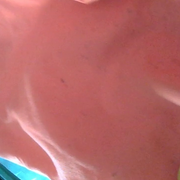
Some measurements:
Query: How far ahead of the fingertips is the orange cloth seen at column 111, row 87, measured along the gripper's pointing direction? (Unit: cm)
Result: 3.8cm
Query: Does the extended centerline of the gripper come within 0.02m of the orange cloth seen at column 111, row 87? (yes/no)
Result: No
